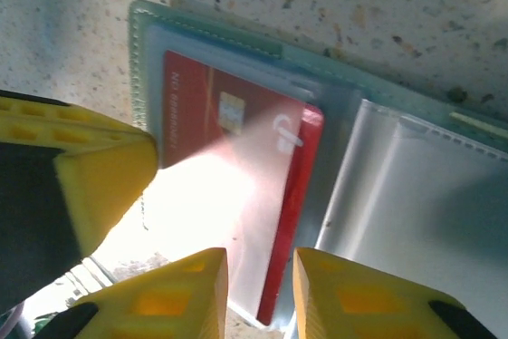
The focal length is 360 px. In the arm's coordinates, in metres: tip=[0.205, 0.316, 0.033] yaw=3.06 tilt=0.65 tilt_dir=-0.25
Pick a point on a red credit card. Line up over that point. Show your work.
Red credit card: at (223, 140)
Going straight down, the gripper lands at: (286, 241)
Error right in the picture: about -0.022 m
Error up in the picture: about 0.026 m
Picture right, in the arm's axes = (cos(yaw), sin(yaw)) = (cos(3.06), sin(3.06)) = (-0.997, 0.082)
Picture up, in the arm's axes = (-sin(yaw), cos(yaw)) = (-0.082, -0.997)
Move = error right * picture right + error up * picture up = -0.022 * (-0.997, 0.082) + 0.026 * (-0.082, -0.997) = (0.020, -0.028) m
New position = tip + move = (0.205, 0.316) + (0.020, -0.028) = (0.225, 0.288) m
Distance to move = sqrt(0.020^2 + (-0.028)^2) = 0.034 m
Lined up before the move (within 0.02 m)? 0.034 >= 0.02, so no
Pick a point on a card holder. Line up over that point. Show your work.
Card holder: at (417, 186)
Going straight down, the gripper lands at: (286, 241)
Error right in the picture: about 0.032 m
Error up in the picture: about 0.027 m
Picture right, in the arm's axes = (cos(yaw), sin(yaw)) = (cos(3.06), sin(3.06)) = (-0.997, 0.082)
Picture up, in the arm's axes = (-sin(yaw), cos(yaw)) = (-0.082, -0.997)
Move = error right * picture right + error up * picture up = 0.032 * (-0.997, 0.082) + 0.027 * (-0.082, -0.997) = (-0.034, -0.024) m
New position = tip + move = (0.205, 0.316) + (-0.034, -0.024) = (0.171, 0.292) m
Distance to move = sqrt((-0.034)^2 + (-0.024)^2) = 0.042 m
Lined up before the move (within 0.02 m)? 0.042 >= 0.02, so no
